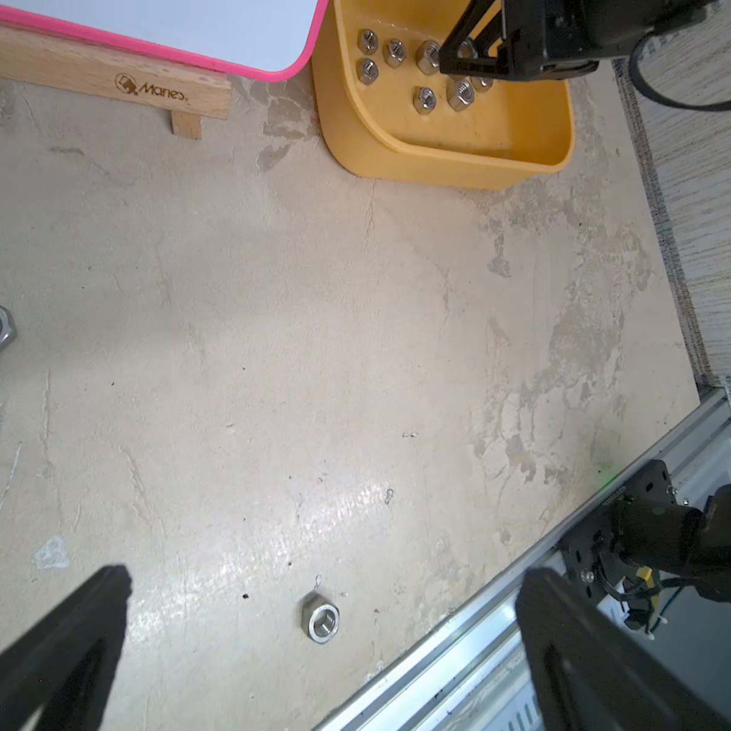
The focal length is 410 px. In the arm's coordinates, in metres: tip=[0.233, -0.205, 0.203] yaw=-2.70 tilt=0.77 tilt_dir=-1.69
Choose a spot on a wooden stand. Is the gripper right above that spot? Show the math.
Wooden stand: at (143, 82)
Where the gripper would land: (195, 485)
Error right in the picture: about -0.047 m
Error up in the picture: about 0.202 m
Picture right, in the arm's axes = (cos(yaw), sin(yaw)) = (cos(-2.70), sin(-2.70)) = (-0.904, -0.427)
Picture up, in the arm's axes = (-sin(yaw), cos(yaw)) = (0.427, -0.904)
Move = error right * picture right + error up * picture up = -0.047 * (-0.904, -0.427) + 0.202 * (0.427, -0.904) = (0.129, -0.163) m
Target = tip + move = (0.233, -0.205) + (0.129, -0.163) = (0.362, -0.368) m
Length of the move = sqrt(0.129^2 + (-0.163)^2) = 0.208 m
Lined up (within 0.02 m)? 0.208 >= 0.02, so no
